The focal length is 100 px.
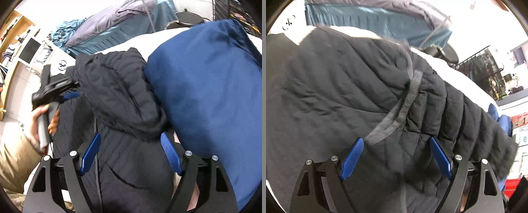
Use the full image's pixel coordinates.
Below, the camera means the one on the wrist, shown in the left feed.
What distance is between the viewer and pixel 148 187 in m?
0.172

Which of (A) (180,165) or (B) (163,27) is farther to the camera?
(B) (163,27)

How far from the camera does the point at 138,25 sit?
1.965 feet

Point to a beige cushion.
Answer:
[15, 164]

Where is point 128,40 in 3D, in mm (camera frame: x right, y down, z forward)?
(-26, -619, 810)

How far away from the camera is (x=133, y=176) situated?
0.196 m

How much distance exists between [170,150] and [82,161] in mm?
81

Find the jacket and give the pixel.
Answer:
[118, 92]

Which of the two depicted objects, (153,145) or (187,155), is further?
(153,145)

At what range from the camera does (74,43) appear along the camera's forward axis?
998 mm

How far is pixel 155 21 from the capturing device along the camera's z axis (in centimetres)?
53.3

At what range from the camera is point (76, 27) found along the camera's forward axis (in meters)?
1.076

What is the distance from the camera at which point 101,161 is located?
0.241m

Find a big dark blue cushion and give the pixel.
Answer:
(204, 90)

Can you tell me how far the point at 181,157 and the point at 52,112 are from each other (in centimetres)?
27.1

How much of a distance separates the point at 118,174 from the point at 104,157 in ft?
0.206

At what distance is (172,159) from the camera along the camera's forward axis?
7.7cm

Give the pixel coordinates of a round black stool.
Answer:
(190, 19)

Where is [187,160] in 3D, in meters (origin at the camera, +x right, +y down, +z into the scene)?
(0.046, 0.045, 0.062)

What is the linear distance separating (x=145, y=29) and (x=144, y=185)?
0.931 metres
